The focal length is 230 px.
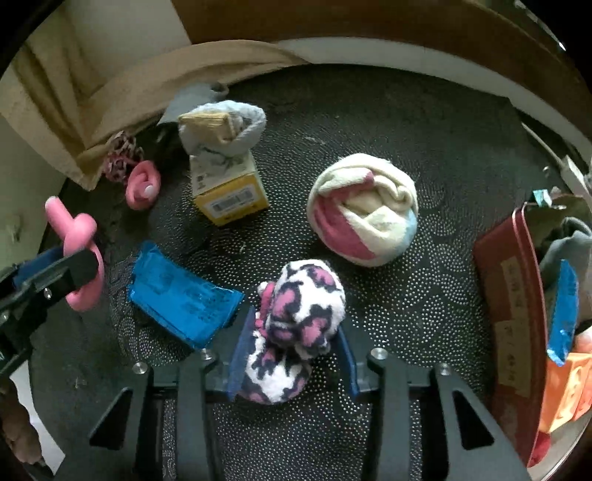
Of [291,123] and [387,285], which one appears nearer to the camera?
[387,285]

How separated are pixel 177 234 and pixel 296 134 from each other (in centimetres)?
14.1

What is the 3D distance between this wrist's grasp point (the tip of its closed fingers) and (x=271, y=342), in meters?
0.03

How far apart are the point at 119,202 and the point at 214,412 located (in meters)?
0.25

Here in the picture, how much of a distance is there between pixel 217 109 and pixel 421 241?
0.15 meters

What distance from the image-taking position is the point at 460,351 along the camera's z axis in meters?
0.11

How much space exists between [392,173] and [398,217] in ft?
0.08

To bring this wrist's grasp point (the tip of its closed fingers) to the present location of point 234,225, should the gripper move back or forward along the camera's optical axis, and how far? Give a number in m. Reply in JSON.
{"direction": "forward", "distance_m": 0.042}

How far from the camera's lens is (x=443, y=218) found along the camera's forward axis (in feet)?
0.47

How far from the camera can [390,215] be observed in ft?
0.37

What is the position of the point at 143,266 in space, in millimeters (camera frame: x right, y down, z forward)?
(-119, 11, 156)

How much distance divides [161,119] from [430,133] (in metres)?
0.27

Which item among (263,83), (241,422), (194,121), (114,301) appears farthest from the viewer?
(263,83)

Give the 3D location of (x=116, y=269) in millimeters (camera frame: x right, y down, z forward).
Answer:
(-181, 18, 183)

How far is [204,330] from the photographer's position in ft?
0.42

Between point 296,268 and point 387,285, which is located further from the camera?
point 387,285

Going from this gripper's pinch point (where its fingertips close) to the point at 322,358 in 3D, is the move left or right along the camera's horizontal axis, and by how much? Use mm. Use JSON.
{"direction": "right", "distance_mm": 18}

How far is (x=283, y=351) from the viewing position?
103 millimetres

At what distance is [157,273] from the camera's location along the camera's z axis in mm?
149

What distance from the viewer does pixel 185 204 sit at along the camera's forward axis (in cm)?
18.9

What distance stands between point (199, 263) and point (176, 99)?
0.18m

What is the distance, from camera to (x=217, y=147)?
4.43 inches

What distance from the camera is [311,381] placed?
0.411ft

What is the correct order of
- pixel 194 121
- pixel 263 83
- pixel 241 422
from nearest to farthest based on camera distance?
1. pixel 194 121
2. pixel 241 422
3. pixel 263 83

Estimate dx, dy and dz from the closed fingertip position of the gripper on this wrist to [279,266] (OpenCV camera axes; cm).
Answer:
(-0.9, -2.7, 2.5)

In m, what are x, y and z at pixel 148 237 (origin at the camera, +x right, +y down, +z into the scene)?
(-0.137, -0.014, 0.187)

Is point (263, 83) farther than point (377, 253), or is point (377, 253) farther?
point (263, 83)
